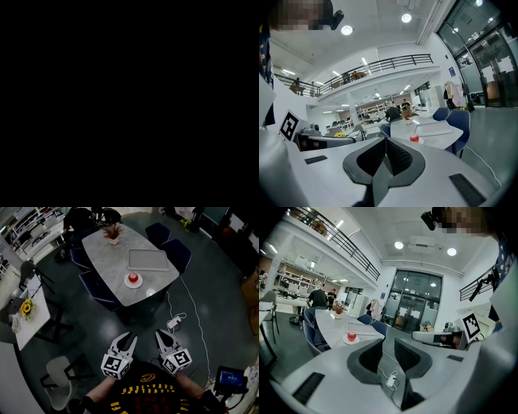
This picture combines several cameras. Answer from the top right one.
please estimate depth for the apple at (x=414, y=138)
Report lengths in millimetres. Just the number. 488
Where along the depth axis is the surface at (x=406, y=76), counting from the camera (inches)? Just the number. 137.2
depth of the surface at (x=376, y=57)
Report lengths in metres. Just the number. 4.926
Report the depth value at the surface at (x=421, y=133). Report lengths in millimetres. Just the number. 578
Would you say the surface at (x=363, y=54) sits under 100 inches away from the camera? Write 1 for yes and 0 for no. 0
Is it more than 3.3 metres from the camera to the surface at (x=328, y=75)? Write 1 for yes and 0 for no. 1
